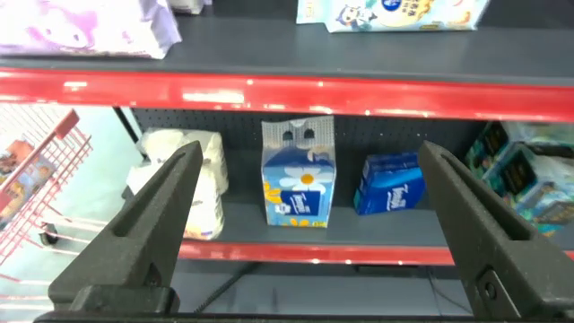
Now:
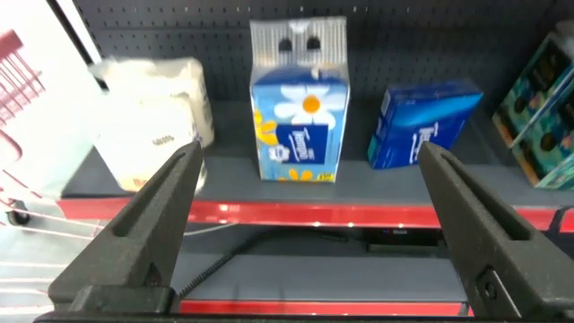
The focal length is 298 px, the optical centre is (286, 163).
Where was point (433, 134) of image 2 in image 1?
[404, 191]
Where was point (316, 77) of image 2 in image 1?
[311, 159]
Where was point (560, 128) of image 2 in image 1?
[502, 188]
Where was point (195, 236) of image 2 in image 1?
hidden
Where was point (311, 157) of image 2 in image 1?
[308, 211]
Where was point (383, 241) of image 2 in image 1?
hidden
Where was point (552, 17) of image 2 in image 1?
hidden
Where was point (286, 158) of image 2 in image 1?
[288, 211]
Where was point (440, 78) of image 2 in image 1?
[415, 133]
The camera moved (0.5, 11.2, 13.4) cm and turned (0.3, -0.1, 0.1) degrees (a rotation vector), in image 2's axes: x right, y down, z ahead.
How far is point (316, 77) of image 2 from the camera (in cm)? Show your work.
Match in image 1: (311, 159)
Lens distortion: small
Without the rotation = (311, 159) rotated by (-0.3, 0.1, -0.1) degrees = (312, 161)
Shift in y = 161 - 77 = 84 px
Pixels from centre = 161 - 163 = -2 px
Depth = (focal length × move down - pixels from centre × move ahead) / shift = (298 × 11.2 - (-2) × 13.4) / 84 = (3337.6 - (-26.8)) / 84 = 3364.4 / 84 = 40.1 cm
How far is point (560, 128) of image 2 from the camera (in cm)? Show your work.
Match in image 1: (502, 188)
Lens distortion: small
Without the rotation = (502, 188) rotated by (-0.3, 0.1, -0.1) degrees = (503, 189)
Shift in y = 189 - 128 = 61 px
Pixels from centre = 189 - 163 = 26 px
Depth = (focal length × move down - pixels from centre × move ahead) / shift = (298 × 11.2 - 26 × 13.4) / 61 = (3337.6 - 348.4) / 61 = 2989.2 / 61 = 49.0 cm
